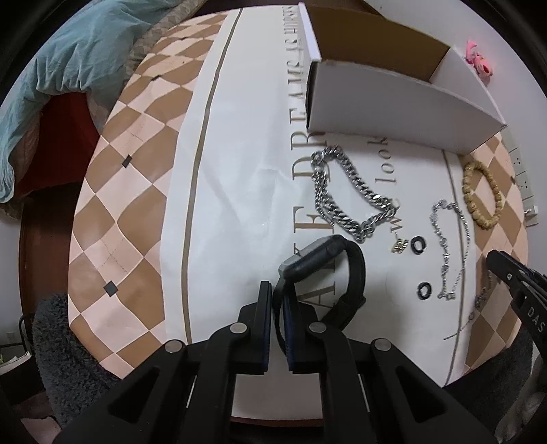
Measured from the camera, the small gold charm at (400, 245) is 5.3 in away.
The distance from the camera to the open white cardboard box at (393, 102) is 4.1 in.
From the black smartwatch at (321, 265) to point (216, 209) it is 3.2 in.
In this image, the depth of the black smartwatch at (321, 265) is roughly 4.4 in.
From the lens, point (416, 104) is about 3.9 in away.
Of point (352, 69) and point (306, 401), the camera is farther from point (306, 401).
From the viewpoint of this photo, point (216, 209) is 5.6 in away.
